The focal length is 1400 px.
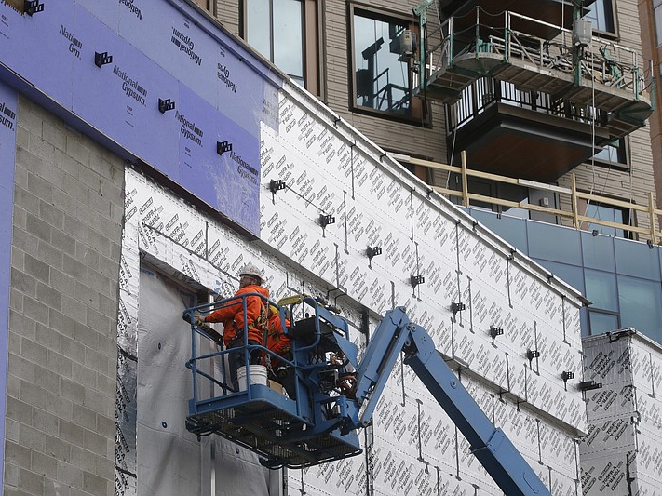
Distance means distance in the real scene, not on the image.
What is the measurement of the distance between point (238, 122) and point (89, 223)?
13.5ft

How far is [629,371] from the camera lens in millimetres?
30046

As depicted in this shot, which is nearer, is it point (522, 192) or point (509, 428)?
point (509, 428)

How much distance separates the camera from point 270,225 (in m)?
20.7

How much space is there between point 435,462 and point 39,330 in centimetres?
961

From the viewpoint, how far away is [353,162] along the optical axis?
23139 mm

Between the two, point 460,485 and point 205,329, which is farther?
point 460,485

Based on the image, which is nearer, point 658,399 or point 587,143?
point 658,399

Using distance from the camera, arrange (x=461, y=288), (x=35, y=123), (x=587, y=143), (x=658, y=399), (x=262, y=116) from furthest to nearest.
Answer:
(x=587, y=143), (x=658, y=399), (x=461, y=288), (x=262, y=116), (x=35, y=123)

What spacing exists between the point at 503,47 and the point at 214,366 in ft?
63.9

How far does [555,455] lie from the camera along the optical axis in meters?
27.4

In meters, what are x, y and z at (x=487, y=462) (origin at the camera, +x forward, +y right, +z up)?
(21.96, 2.46, -3.36)

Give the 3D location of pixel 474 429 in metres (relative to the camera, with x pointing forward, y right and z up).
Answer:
(21.57, 2.21, -2.80)

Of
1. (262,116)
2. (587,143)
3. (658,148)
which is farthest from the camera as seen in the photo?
(658,148)

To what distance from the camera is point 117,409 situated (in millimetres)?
16763

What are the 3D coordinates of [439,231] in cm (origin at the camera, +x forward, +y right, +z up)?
(2530, 195, 30)

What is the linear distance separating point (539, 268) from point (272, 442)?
11.6 meters

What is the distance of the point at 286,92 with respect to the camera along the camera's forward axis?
2169cm

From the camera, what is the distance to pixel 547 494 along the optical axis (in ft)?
73.3

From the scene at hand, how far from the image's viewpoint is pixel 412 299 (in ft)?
79.0

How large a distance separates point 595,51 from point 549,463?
50.9 ft

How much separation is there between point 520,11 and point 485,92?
258 cm

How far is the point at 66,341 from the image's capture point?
52.7 ft
